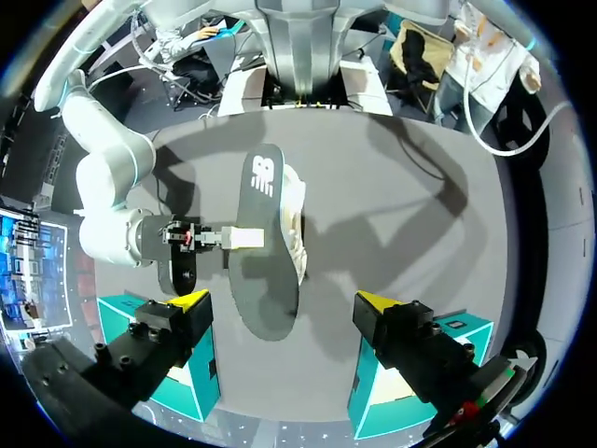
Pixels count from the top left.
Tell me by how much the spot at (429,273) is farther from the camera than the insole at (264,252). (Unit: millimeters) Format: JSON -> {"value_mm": 190}
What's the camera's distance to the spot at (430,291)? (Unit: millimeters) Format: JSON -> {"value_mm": 417}
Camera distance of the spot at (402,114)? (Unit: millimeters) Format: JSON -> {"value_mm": 1334}
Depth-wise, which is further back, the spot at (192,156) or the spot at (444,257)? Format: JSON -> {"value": "spot at (192,156)"}
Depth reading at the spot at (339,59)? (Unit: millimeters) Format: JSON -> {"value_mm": 618}
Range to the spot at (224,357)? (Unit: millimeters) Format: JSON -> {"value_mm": 434}
